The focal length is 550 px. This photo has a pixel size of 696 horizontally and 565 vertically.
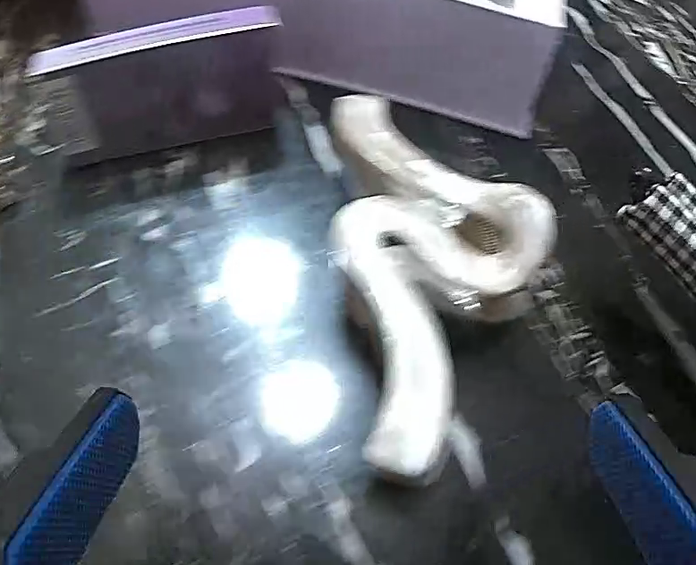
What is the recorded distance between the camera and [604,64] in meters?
0.262

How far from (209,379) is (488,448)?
8.9 cm

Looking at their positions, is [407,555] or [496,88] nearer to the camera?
[407,555]

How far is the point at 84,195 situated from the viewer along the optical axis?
0.647ft

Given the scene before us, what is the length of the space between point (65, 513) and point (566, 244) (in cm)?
18.7

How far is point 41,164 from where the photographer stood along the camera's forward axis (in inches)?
8.01

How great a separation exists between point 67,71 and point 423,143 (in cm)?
14.2

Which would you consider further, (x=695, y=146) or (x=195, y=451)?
(x=695, y=146)

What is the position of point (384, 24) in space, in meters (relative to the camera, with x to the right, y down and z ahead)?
(0.014, -0.101, 0.200)

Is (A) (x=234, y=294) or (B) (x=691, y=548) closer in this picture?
(B) (x=691, y=548)

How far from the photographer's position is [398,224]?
0.156 metres

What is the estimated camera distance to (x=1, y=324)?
0.168 metres

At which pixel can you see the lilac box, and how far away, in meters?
(362, 6), 0.195 meters

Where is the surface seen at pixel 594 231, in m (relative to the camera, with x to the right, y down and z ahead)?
(0.099, -0.019, 0.204)

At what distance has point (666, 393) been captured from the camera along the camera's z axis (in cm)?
17.2

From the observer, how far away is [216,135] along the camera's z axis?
0.698 feet

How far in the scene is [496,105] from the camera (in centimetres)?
21.7

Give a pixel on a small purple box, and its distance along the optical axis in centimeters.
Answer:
(174,96), 18.9 centimeters

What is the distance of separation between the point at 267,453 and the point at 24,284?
10.8 cm
